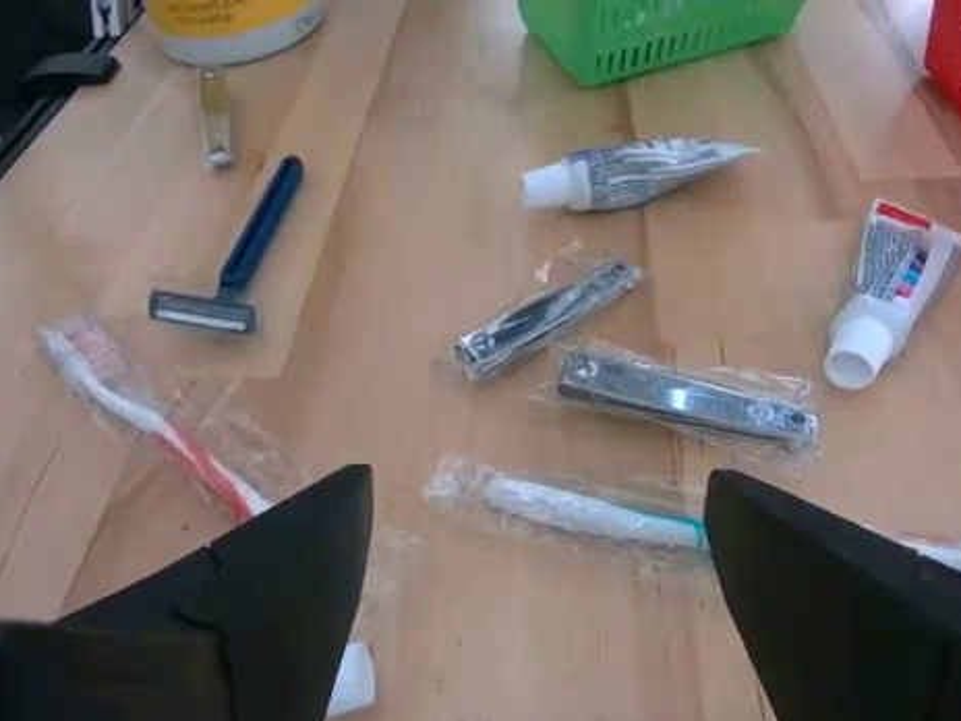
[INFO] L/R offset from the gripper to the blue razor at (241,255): Left: 11.6 cm.
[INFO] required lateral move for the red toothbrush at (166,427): Left.
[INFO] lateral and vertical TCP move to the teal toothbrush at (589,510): Right: 1.8 cm / down: 4.8 cm.
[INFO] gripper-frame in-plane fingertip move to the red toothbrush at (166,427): Left: 12.2 cm / down: 4.1 cm.
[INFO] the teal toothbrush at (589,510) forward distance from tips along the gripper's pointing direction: 7.1 cm.
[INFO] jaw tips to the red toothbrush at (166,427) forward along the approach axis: 11.3 cm.
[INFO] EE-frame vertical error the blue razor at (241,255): Up: 0.4 cm.
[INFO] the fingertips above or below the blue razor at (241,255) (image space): Below.
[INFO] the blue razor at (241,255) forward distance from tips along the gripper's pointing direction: 18.6 cm.
